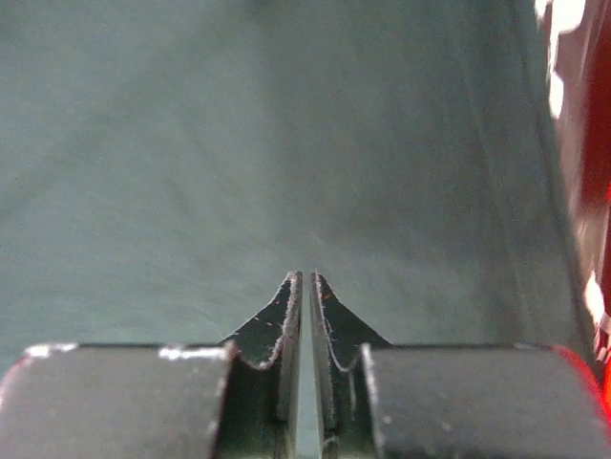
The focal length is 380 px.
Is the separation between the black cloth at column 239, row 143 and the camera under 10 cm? No
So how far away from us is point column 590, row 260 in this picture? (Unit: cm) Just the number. 15.1
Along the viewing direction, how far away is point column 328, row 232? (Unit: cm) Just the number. 17.4
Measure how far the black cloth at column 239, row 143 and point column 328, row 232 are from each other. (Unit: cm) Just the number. 5.7
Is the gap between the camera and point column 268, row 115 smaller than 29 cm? Yes
